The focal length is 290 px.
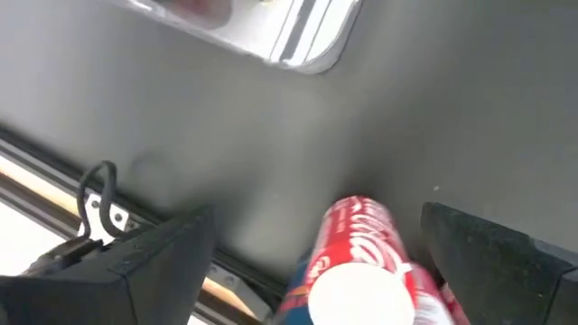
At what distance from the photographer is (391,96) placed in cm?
25.0

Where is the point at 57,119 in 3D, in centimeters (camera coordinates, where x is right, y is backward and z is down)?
(-27.0, -33.3, -5.3)

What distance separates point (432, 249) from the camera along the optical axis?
0.100 m

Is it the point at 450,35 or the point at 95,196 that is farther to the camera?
the point at 95,196

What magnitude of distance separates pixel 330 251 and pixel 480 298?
0.305 feet

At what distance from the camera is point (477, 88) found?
0.770ft

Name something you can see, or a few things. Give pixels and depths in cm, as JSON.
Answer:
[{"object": "upright red Coca-Cola can", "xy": [357, 263], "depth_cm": 15.1}]

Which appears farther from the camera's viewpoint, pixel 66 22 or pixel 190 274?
pixel 66 22

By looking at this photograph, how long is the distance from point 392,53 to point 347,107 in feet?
0.188

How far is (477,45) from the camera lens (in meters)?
0.230

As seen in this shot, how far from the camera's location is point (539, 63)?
22.3 cm

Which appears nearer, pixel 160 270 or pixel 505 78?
pixel 160 270

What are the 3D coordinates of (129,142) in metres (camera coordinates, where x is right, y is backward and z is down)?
(-0.176, -0.316, -0.026)

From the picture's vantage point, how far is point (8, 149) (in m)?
0.343

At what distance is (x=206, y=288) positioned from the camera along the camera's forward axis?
317 millimetres

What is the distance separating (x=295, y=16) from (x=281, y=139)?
0.109 m

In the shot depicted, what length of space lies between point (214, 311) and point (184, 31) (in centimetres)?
28.6

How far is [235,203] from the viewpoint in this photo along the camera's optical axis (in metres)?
0.299
